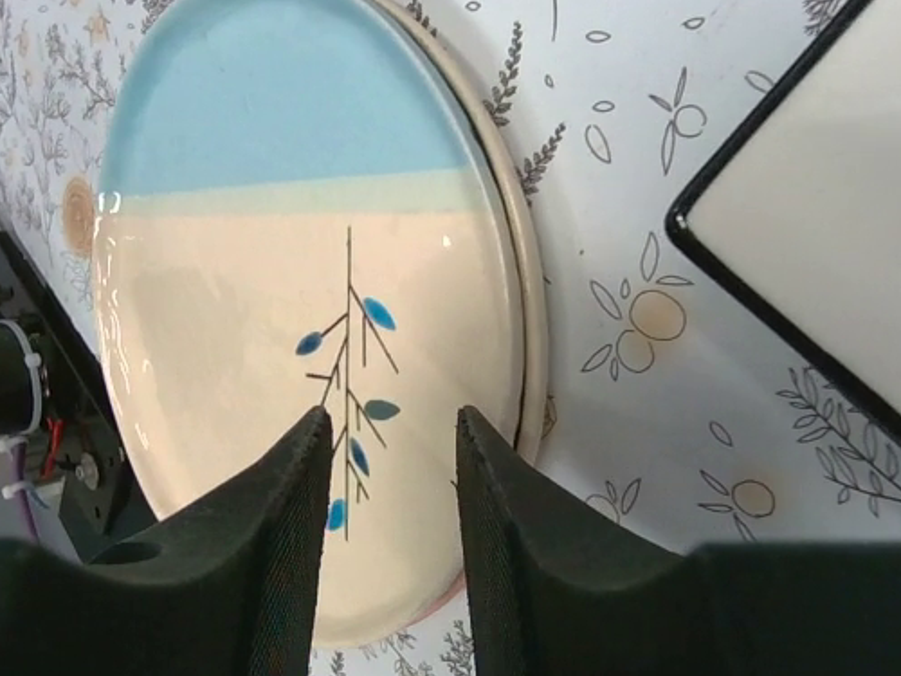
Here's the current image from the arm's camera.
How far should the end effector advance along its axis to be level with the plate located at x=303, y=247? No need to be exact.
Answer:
7 cm.
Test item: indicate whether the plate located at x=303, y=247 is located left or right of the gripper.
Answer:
Left.
